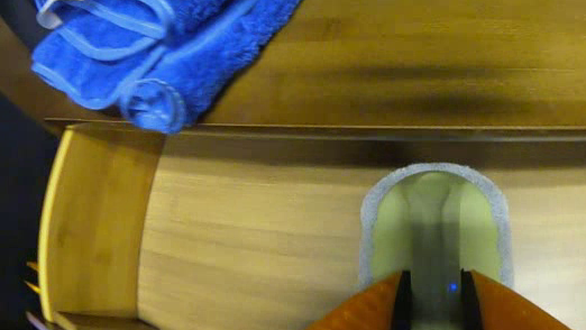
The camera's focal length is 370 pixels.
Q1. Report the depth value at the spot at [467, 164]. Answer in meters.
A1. Roughly 0.218 m

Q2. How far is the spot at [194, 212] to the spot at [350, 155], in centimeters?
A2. Roughly 14.0 cm

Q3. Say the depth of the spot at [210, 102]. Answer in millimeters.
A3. Roughly 170 mm

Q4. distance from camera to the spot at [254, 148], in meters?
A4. Roughly 0.292 m

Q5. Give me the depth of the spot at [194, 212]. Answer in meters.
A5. Roughly 0.294 m

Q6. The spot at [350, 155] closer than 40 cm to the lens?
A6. Yes

